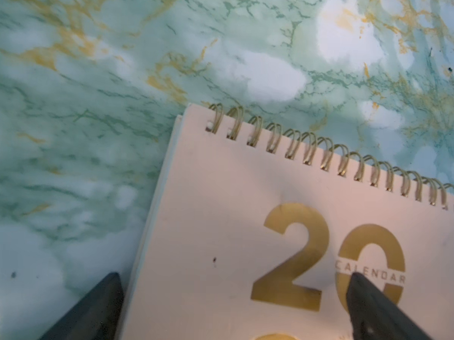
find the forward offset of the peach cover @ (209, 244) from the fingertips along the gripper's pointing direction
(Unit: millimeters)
It's 7 millimeters.
